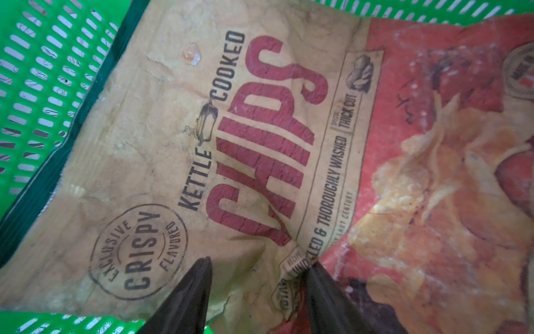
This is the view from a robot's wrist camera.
**How far ahead, along the approach direction, is the crinkly tan-red bag at <260, 130> from the gripper fingers? Answer in a sentence.**
It's 3.9 centimeters.

**Within 4 centimeters, is the end effector aimed at the crinkly tan-red bag at <260, 130>? True or false?**
false

